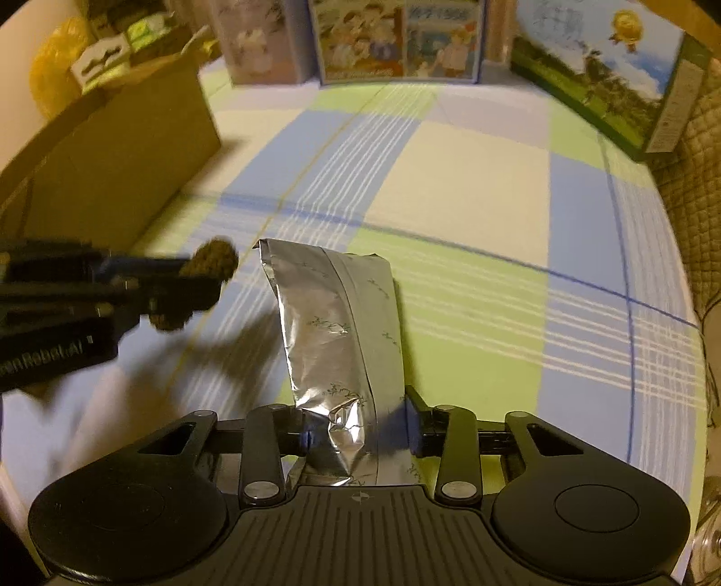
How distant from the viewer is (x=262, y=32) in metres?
0.33

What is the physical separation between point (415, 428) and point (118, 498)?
85 mm

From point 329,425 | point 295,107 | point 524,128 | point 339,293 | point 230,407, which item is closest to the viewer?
point 329,425

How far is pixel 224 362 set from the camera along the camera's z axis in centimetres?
20.3

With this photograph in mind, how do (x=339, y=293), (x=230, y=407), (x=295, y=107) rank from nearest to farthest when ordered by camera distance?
1. (x=339, y=293)
2. (x=230, y=407)
3. (x=295, y=107)

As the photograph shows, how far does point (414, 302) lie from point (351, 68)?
14.02 inches

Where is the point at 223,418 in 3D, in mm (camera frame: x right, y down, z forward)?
(-82, 64, 184)

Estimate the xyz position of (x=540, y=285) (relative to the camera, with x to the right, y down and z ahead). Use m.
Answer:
(0.127, -0.018, 0.214)

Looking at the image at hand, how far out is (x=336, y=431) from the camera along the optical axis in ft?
0.35

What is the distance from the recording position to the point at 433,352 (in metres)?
0.20

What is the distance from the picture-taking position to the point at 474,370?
18.9 centimetres

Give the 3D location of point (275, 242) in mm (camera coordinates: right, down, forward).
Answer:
(-36, -29, 138)

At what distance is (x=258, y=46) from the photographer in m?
0.35

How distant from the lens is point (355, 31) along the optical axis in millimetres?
316

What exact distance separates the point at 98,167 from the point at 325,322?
0.25 m

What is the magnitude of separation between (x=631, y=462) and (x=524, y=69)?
0.54m

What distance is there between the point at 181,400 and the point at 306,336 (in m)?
0.13

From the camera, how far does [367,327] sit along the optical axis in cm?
13.2

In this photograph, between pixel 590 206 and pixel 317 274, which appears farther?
pixel 590 206

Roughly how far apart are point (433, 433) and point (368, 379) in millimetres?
33

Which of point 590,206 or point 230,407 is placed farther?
point 590,206

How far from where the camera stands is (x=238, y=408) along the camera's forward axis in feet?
0.61

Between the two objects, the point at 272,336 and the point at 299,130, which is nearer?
the point at 272,336
